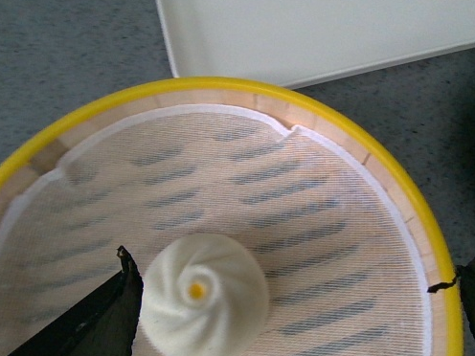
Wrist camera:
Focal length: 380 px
Q1. Tell me whether the tray @ <341, 11> is left or right of the end effector.
A1. Right.

Q2. Please state the horizontal and vertical adjustment that aligns the gripper's axis with the bun @ <204, 298>. Roughly is fine.
A2. 3 cm left / 4 cm down.

Q3. From the gripper's perspective, how far above or below its aim is the tray @ <341, 11>? Roughly is fine.
A3. 5 cm up.

Q4. how far do I still have to push forward to be even with the tray @ <341, 11>
Roughly is fine.
A4. 26 cm.

Q5. Ignoring left-right and up-down, how far ahead of the fingers along the tool axis is the bun @ <204, 298>? Roughly is fine.
A5. 3 cm.

